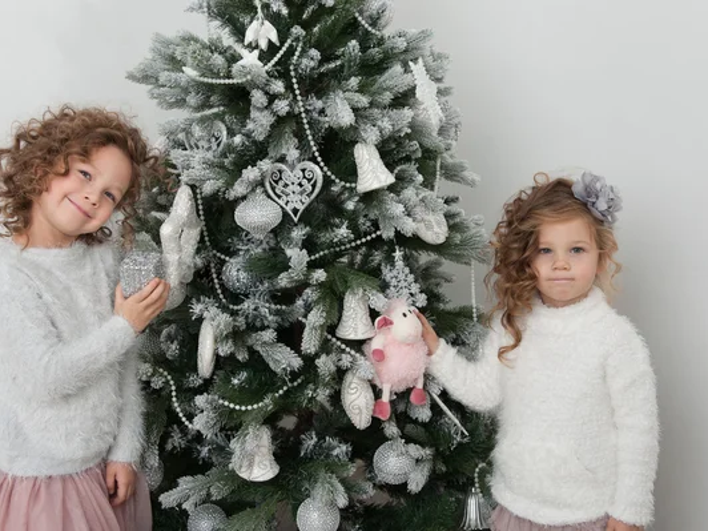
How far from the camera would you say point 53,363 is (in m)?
1.24

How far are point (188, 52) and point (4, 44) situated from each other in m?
0.84

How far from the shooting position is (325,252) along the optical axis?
1.36 meters

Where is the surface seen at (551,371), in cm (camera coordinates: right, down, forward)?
(38, 20, 143)

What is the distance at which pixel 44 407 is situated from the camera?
1273 mm

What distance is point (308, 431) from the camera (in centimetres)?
148

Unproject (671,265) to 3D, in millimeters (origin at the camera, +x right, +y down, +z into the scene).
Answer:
(753, 0, 1782)

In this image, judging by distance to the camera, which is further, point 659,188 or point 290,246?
point 659,188

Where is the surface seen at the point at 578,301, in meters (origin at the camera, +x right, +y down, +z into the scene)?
(0.44, 0.07, 1.46)

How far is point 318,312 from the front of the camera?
1303 mm

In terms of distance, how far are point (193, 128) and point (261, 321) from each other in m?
0.37

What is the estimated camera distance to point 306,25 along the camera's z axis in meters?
1.38

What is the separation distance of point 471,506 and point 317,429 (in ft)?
1.13

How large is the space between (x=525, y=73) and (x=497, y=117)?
138 millimetres

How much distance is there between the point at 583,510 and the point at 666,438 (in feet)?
1.76

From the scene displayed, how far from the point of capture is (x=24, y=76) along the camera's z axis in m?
1.91

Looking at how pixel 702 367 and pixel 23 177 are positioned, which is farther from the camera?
pixel 702 367

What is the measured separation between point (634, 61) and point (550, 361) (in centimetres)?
85

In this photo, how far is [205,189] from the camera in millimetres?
1312

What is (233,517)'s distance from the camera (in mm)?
1338

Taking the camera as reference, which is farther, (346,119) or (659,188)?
(659,188)
